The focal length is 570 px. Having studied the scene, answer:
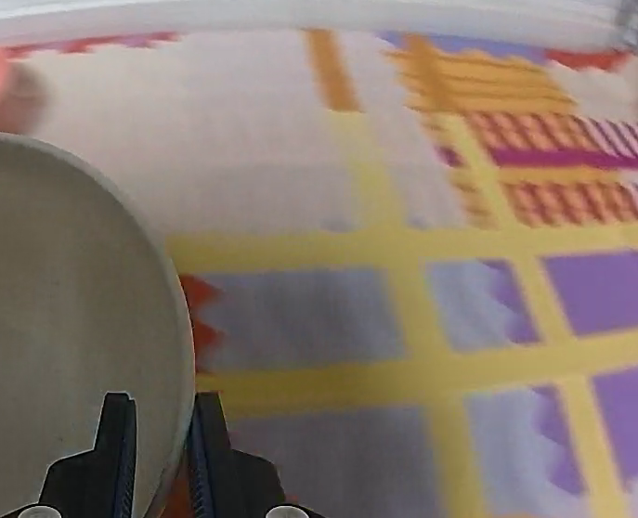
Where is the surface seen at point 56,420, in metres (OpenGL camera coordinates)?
(-0.071, -0.046, -0.141)

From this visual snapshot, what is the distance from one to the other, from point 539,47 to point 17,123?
0.470 meters

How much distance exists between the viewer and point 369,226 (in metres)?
0.338

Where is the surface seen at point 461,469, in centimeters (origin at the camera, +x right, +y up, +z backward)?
(7.2, -9.7, -25.4)

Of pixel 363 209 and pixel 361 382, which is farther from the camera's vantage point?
pixel 363 209

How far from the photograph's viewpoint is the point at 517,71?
476 mm

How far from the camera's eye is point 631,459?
0.270 m

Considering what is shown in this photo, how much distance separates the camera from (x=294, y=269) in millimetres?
309

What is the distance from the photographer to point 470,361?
0.956ft

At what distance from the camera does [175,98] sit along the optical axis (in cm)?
37.8

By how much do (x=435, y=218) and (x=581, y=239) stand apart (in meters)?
0.112

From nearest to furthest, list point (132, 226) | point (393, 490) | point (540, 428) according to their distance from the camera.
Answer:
point (132, 226)
point (393, 490)
point (540, 428)

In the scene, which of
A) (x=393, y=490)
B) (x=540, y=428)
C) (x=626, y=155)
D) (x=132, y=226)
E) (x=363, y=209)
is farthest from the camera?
(x=626, y=155)

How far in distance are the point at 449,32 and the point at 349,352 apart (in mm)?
331

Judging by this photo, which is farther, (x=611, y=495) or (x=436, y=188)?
(x=436, y=188)

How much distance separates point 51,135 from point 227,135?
119mm

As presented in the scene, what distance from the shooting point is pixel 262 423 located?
0.825ft

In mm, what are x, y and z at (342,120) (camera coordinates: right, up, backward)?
(19, 96, -395)

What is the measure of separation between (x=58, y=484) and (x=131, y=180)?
0.896 feet

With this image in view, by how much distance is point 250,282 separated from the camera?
0.299m

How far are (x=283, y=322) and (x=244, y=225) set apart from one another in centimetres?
6.7

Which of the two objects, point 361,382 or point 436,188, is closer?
point 361,382

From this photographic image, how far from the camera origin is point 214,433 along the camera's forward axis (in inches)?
3.87
